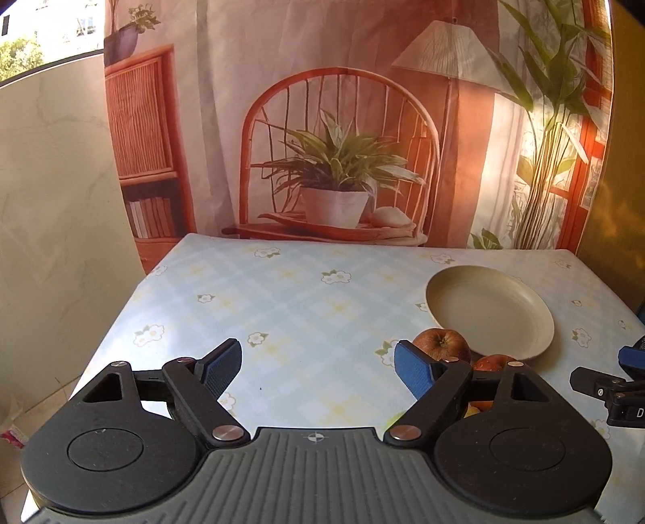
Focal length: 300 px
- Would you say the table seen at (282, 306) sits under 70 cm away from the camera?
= Yes.
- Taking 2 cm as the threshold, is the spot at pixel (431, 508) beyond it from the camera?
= Yes.
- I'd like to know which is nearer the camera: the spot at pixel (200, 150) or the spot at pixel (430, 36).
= spot at pixel (430, 36)
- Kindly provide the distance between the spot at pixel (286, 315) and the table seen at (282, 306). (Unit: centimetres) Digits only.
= 1.8
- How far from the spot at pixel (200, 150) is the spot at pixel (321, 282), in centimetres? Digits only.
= 38.9
